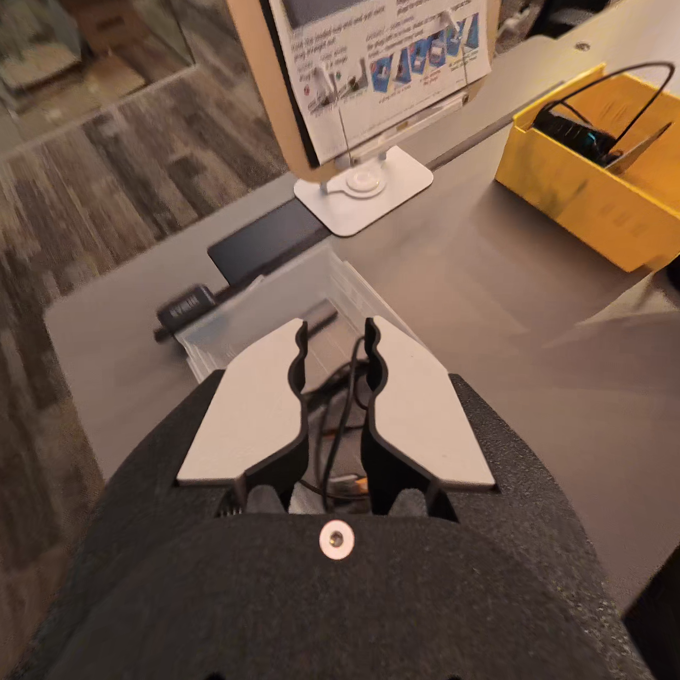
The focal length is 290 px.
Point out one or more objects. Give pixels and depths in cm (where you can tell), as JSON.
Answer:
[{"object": "black hub", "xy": [566, 129], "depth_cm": 42.8}, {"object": "small black block", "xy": [187, 305], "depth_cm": 38.2}, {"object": "clear plastic bin", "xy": [257, 312]}, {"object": "yellow bin", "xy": [588, 198], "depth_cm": 41.1}]

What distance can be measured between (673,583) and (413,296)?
44.3 cm

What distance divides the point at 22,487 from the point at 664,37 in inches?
94.51

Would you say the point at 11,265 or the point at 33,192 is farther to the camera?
the point at 33,192

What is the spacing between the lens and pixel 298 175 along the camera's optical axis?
34.7 centimetres

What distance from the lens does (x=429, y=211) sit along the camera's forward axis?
49.9cm

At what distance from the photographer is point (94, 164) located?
1721mm

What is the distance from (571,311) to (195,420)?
50.9 cm

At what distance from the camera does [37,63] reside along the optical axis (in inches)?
82.11

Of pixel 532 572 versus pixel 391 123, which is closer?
pixel 532 572

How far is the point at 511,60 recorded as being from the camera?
2.148 ft

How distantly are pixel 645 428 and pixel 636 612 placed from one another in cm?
20.4

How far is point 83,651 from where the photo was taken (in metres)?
0.04

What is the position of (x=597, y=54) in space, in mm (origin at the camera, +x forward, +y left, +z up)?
(692, -625, 692)

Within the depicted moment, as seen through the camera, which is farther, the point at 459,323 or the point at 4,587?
the point at 4,587

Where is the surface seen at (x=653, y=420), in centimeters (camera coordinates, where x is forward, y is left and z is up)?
(35.3, -38.8, -10.0)

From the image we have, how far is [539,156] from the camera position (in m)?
0.43

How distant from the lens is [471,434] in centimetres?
7.3
